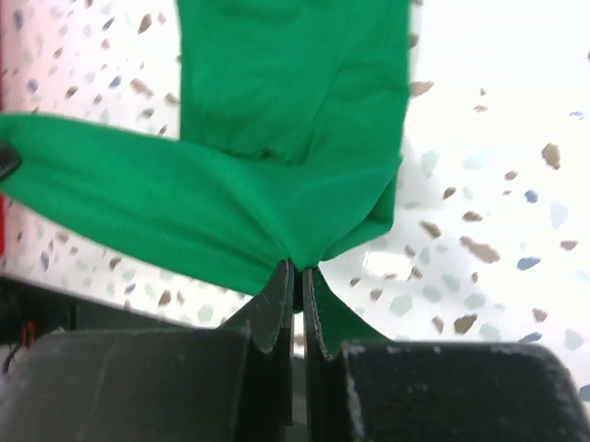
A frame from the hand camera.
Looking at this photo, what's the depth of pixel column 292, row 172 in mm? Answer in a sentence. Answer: It's about 292 millimetres away.
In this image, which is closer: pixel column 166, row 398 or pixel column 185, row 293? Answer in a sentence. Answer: The nearer one is pixel column 166, row 398.
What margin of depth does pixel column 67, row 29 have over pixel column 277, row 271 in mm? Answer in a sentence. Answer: The gap is 250 millimetres.
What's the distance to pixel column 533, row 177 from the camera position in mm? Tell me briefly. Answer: Somewhere near 258 millimetres.
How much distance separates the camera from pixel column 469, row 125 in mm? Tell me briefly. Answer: Roughly 268 millimetres from the viewpoint.
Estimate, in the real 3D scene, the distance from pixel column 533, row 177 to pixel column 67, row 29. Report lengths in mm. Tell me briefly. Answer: About 466 millimetres, straight-line.
